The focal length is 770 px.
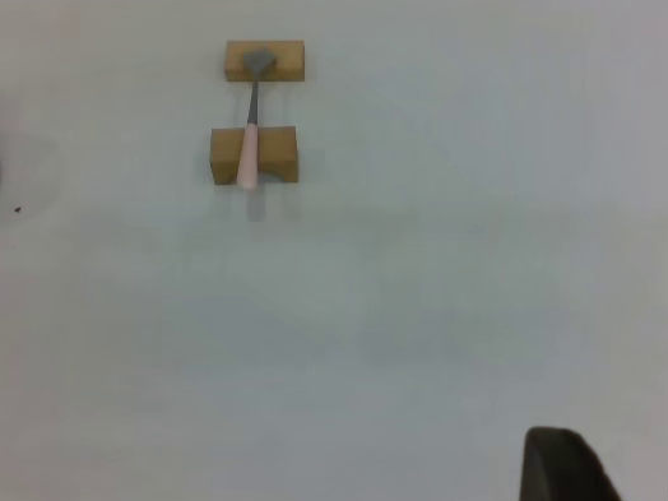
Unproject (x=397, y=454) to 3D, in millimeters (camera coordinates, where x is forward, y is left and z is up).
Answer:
(470, -38, -124)

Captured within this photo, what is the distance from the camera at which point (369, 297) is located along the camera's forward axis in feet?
1.723

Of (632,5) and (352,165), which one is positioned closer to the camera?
(352,165)

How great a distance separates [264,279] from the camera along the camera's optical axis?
0.531m

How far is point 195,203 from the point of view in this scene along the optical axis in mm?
562

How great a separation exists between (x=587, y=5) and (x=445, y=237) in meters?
0.267

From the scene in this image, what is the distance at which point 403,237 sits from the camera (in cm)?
55.0

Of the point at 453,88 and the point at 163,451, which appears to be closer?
the point at 163,451

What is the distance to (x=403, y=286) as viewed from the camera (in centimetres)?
53.0

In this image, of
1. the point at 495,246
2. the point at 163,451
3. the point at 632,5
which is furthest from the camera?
the point at 632,5

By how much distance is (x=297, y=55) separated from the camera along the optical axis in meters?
0.622

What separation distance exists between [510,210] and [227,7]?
0.300 meters

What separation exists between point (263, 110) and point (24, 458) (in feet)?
1.000

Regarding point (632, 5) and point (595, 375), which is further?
point (632, 5)

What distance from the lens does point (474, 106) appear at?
2.009ft

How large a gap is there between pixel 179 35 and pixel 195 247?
0.683 ft

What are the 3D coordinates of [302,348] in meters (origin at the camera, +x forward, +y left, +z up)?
(0.505, 0.020, -0.064)

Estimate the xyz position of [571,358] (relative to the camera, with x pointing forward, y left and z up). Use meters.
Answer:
(0.504, -0.153, -0.070)

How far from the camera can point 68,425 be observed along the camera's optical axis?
47.7 cm

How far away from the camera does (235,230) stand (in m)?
0.551

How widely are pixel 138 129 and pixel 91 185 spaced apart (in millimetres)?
60

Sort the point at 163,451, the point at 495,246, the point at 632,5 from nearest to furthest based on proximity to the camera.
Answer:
the point at 163,451 < the point at 495,246 < the point at 632,5

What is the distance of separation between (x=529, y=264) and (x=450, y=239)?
5.7cm
